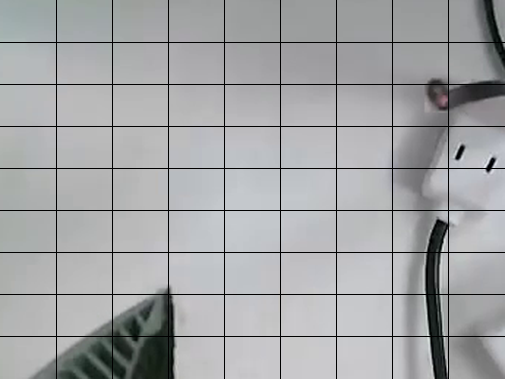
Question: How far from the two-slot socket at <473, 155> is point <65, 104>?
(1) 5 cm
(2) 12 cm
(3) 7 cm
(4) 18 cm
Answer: 4

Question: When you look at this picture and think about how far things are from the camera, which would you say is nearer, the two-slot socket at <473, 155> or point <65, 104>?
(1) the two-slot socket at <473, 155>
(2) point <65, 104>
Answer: 1

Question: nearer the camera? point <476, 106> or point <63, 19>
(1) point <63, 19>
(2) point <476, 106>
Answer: 2

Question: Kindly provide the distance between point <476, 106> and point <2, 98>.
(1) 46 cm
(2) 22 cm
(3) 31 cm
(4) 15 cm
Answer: 2

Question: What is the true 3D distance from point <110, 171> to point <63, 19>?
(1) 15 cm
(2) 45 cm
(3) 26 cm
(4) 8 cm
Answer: 4

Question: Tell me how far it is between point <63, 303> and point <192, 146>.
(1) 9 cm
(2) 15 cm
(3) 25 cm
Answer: 1

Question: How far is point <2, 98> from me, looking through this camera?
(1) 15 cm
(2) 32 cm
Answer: 2

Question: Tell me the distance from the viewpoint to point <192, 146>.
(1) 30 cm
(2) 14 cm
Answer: 1

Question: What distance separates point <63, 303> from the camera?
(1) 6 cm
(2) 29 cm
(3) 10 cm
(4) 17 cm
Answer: 2

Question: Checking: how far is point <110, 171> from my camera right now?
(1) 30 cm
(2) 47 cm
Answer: 1

